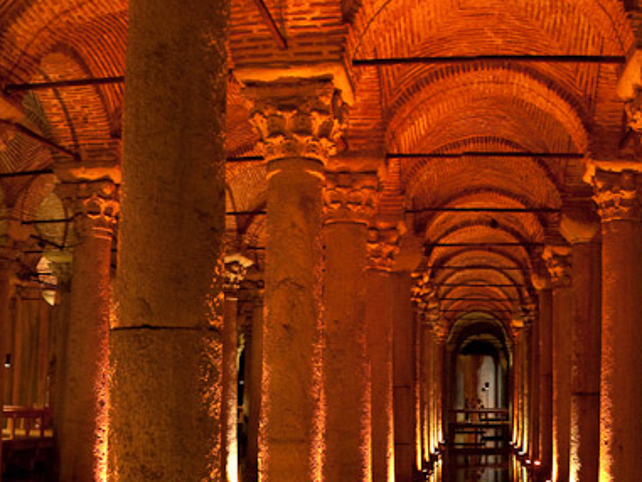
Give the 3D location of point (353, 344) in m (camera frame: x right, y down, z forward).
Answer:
(0.35, 1.10, 10.56)

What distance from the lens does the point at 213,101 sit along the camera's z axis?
5.12m

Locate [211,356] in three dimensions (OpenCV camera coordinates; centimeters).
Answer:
(-52, 57, 499)

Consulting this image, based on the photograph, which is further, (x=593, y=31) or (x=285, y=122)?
(x=593, y=31)

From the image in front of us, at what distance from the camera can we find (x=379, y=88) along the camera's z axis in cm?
1222

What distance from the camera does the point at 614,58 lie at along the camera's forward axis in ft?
29.0

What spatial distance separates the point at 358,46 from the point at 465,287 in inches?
1080

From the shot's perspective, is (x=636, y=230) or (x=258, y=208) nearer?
(x=636, y=230)

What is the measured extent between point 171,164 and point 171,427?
4.13ft

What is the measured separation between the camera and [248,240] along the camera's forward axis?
23.1 metres

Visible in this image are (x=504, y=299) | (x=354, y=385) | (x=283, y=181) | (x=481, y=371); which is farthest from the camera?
(x=481, y=371)

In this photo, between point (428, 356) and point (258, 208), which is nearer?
point (258, 208)

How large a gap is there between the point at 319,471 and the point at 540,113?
29.8ft

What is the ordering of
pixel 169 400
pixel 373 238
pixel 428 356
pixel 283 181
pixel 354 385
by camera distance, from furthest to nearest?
1. pixel 428 356
2. pixel 373 238
3. pixel 354 385
4. pixel 283 181
5. pixel 169 400

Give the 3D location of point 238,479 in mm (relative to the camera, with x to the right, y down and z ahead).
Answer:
(-1674, 4954, 20720)

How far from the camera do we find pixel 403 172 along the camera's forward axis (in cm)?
1660

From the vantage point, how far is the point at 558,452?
1843cm

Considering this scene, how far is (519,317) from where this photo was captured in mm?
34942

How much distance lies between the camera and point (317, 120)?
28.8 feet

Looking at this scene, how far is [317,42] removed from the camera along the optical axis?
8856 millimetres

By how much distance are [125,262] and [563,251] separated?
14.1 metres

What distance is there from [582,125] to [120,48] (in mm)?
6010

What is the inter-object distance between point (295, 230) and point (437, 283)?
855 inches
